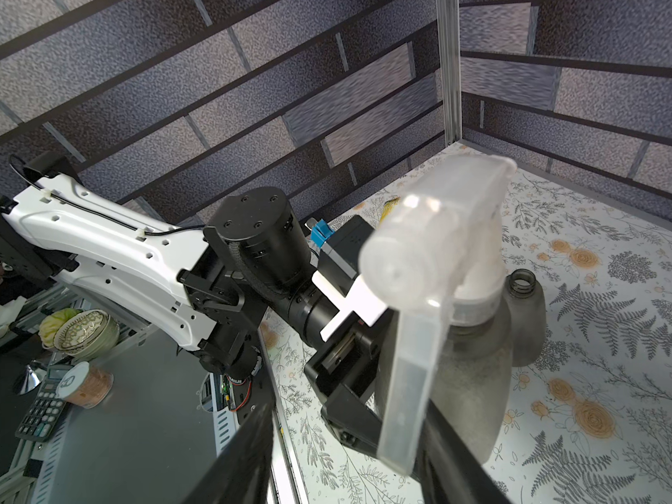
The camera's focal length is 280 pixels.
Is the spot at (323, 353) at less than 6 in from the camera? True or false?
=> False.
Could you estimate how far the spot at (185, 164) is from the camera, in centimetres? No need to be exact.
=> Approx. 61 cm.
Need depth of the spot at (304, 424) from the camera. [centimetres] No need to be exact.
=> Approx. 46 cm.
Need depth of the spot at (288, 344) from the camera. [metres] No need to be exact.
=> Approx. 0.57 m.
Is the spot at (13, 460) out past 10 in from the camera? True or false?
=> True.
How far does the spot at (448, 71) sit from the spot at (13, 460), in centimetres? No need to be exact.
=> Approx. 131 cm.
